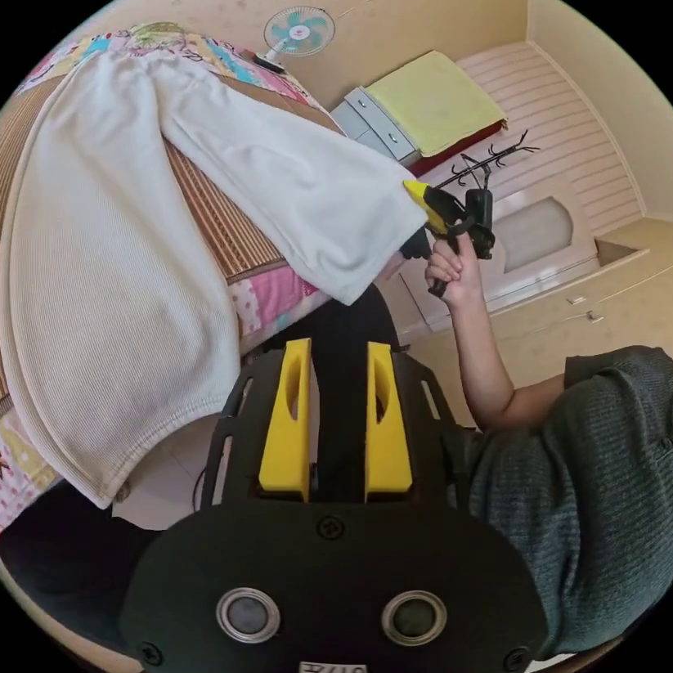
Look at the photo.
### Please report the distance between the lens and the striped bamboo mat located at 217,217. Roughly is fine.
roughly 26 centimetres

### Quick one: depth of the point at 210,161? Roughly is fine.
roughly 26 centimetres

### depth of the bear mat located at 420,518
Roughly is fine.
can't see any bear mat

